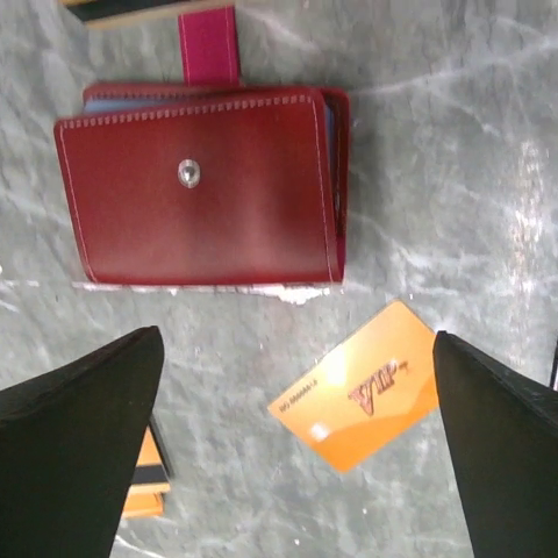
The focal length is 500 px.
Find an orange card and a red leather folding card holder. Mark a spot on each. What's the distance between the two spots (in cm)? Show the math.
Orange card: at (364, 394), depth ~ 23.6 cm
Red leather folding card holder: at (207, 167), depth ~ 18.7 cm
Gap across the image ~ 11.4 cm
Depth gap = 23.6 - 18.7 = 4.9 cm
Total distance = sqrt(gap across the image**2 + depth gap**2) = sqrt(11.4**2 + 4.9**2) = 12.4 cm
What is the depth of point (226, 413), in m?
0.249
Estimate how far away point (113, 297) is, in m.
0.231
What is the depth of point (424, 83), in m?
0.186
